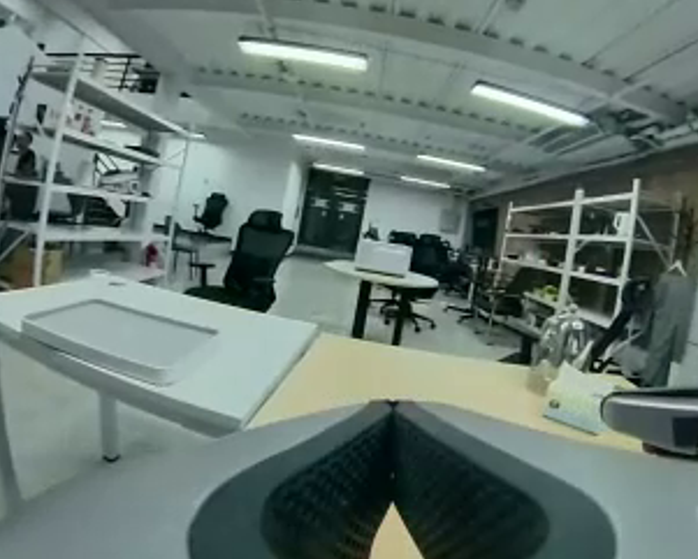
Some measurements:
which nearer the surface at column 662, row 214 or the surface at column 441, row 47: the surface at column 441, row 47
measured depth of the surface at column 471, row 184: 5.26 m
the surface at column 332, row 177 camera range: 5.78 m
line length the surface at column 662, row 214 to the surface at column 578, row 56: 1.85 m
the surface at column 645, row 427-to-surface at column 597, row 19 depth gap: 1.52 m
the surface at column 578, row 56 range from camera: 2.19 m
